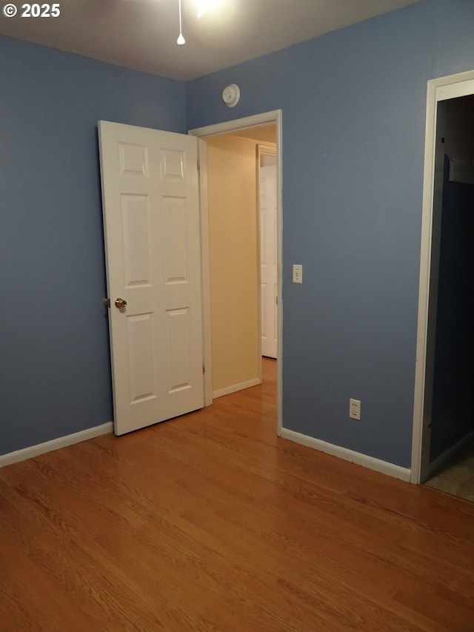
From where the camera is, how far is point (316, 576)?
6.62 ft

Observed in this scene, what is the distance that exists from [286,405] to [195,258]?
4.12ft

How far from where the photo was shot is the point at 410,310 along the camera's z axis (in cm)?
263

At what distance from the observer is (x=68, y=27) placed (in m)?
2.65

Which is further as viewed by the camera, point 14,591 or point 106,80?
point 106,80

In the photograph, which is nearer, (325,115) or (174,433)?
(325,115)

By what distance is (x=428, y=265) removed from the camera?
2.54 meters

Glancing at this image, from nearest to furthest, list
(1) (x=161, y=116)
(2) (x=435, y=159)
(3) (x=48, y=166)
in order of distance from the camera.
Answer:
(2) (x=435, y=159)
(3) (x=48, y=166)
(1) (x=161, y=116)

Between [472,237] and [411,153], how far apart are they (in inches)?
29.7

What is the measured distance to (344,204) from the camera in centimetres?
286

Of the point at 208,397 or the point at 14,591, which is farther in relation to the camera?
the point at 208,397

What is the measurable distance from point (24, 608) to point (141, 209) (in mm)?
2319

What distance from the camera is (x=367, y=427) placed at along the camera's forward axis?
9.54 ft

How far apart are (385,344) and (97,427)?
198cm

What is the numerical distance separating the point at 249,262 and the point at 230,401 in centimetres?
118

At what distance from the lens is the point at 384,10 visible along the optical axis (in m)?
2.50

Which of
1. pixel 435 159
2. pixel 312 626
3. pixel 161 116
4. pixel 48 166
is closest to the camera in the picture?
pixel 312 626

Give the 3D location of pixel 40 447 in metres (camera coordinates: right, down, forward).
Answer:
(-1.23, 0.82, 3.12)

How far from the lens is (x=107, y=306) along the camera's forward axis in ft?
10.8

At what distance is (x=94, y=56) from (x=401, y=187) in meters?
2.05

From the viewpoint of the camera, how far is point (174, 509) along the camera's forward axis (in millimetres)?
2508

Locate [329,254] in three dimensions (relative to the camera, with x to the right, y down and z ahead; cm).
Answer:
(55, -36, 296)

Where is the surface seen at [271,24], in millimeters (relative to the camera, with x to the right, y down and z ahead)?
(182, -1539, 2641)
